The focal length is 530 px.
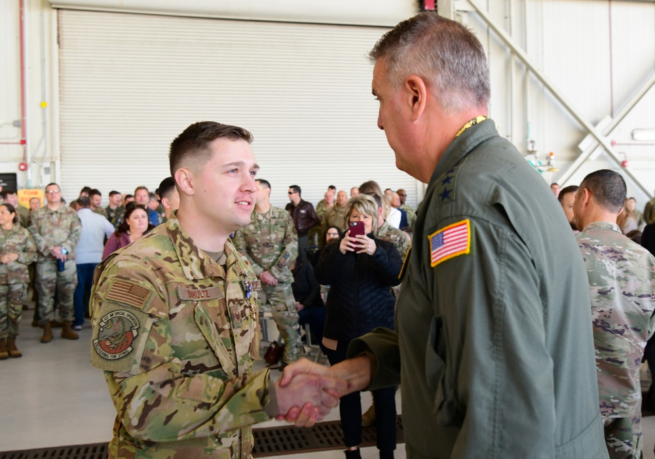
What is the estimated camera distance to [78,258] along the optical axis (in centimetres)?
736

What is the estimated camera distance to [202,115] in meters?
10.9

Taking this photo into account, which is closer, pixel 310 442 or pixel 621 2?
pixel 310 442

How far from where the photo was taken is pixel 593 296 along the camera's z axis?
8.92 ft

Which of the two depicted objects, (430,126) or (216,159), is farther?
(216,159)

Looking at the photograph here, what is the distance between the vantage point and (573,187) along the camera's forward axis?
4.46 meters

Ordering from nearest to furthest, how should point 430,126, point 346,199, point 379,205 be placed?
point 430,126
point 379,205
point 346,199

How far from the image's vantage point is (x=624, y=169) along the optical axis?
1195 cm

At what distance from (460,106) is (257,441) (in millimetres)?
3190

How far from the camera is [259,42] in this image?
1102cm

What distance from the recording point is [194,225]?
1869mm

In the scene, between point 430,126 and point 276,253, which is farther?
point 276,253

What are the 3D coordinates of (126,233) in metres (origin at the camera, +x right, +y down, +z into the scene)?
(-2.10, 0.04, 5.59)

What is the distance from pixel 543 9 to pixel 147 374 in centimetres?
1287

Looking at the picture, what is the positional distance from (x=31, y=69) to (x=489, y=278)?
36.9 feet

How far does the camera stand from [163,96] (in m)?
10.7

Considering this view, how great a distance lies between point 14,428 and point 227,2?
8879 mm

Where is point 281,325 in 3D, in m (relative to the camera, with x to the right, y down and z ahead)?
(-0.47, 0.99, 5.48)

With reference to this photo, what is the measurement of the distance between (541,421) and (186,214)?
133 cm

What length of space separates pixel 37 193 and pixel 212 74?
4026 millimetres

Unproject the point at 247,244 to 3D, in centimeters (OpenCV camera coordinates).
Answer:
(-85, 16, 571)

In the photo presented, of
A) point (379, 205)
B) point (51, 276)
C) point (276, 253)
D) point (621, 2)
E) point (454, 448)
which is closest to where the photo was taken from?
point (454, 448)

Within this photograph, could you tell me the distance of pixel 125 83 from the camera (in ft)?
34.6
